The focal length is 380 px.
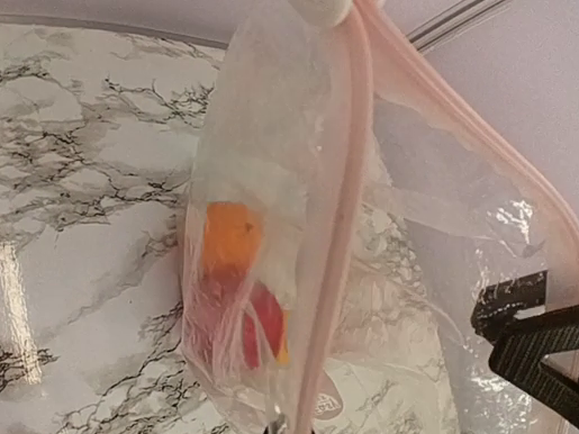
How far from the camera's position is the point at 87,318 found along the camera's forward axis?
0.26 metres

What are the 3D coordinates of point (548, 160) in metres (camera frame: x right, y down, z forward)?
(0.395, -0.092, 0.486)

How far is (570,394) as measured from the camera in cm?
8.8

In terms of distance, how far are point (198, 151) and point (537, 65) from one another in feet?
1.71

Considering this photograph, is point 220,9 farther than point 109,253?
Yes

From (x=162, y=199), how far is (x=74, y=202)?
85 mm

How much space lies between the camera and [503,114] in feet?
1.74

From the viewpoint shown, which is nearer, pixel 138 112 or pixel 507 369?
pixel 507 369

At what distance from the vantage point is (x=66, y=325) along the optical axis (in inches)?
9.70

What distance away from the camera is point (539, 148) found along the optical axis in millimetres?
495

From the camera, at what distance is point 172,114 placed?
380 mm

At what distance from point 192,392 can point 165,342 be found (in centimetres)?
5.0

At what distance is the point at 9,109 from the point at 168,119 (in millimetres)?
163

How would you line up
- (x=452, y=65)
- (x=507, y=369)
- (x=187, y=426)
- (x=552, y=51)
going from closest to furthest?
(x=507, y=369), (x=187, y=426), (x=552, y=51), (x=452, y=65)

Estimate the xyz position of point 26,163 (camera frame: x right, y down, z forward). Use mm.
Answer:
(-217, -47, 261)

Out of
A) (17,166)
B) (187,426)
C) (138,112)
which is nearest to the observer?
(17,166)

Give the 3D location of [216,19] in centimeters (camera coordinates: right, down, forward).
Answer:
(-9.3, -25.6, 44.1)

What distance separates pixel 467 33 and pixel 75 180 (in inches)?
24.42

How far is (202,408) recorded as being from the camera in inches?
11.62

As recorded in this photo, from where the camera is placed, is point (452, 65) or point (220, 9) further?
point (452, 65)

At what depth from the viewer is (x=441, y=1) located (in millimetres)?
515

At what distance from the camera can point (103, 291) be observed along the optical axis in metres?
0.28

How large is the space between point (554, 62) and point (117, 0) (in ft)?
2.00
